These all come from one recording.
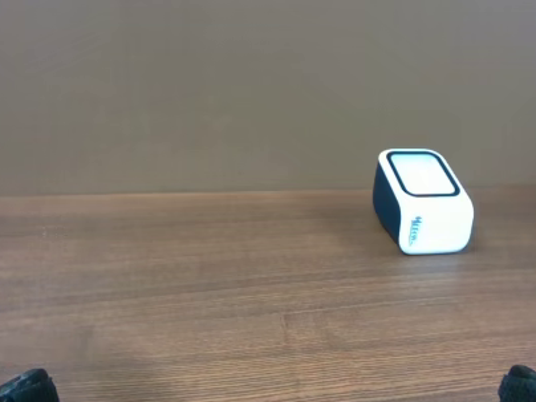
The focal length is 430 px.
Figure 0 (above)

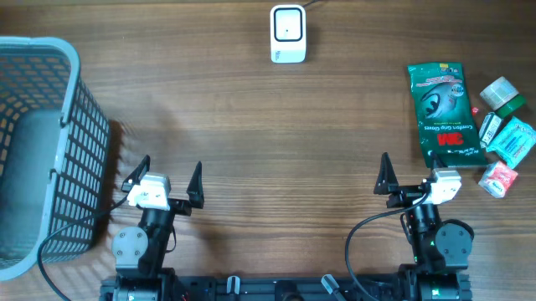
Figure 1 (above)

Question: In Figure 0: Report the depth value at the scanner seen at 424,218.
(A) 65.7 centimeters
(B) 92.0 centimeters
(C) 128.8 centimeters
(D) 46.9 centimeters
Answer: (D)

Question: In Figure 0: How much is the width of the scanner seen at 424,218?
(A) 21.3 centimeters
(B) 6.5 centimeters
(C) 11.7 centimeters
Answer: (C)

